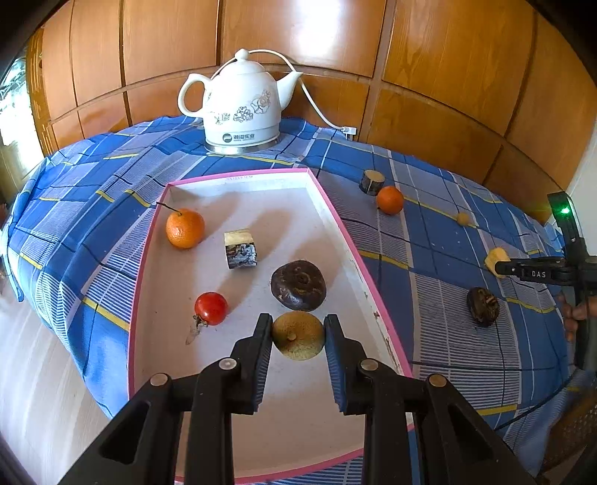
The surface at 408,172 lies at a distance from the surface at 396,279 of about 30 centimetres.
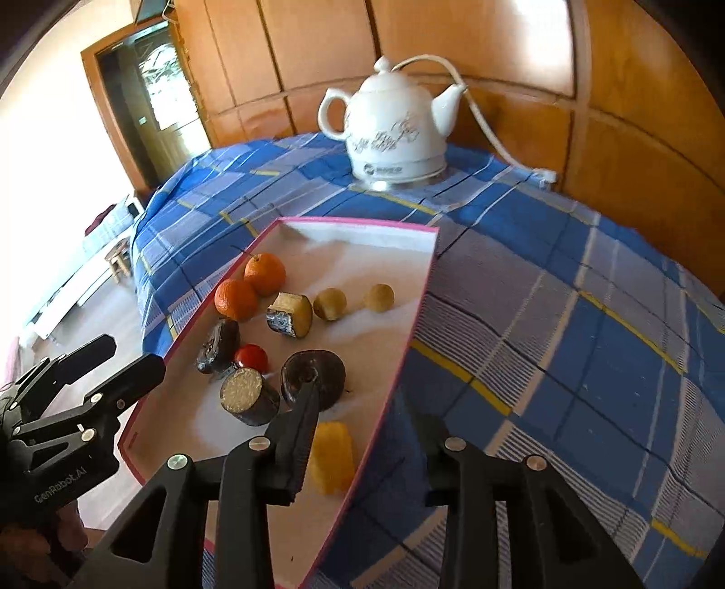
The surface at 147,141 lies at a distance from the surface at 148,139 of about 3 centimetres.
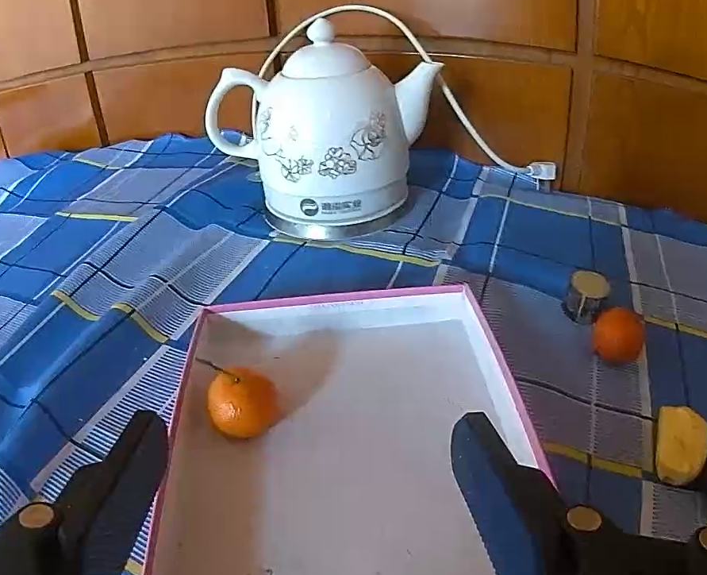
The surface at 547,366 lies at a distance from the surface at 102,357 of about 31 centimetres.
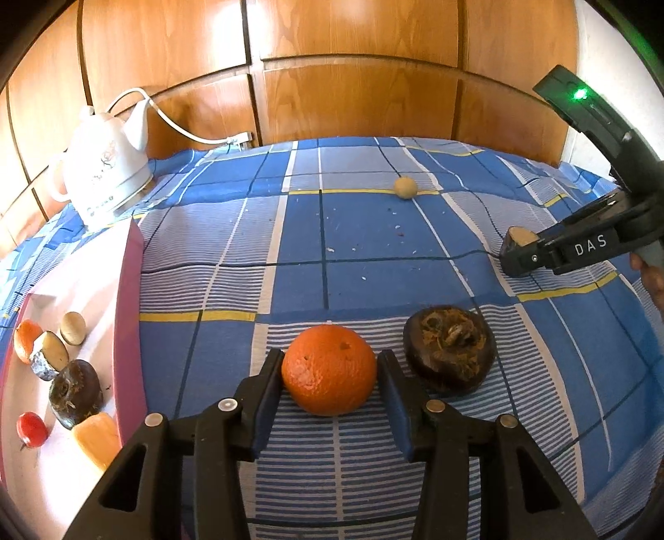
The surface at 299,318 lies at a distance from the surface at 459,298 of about 10 centimetres.
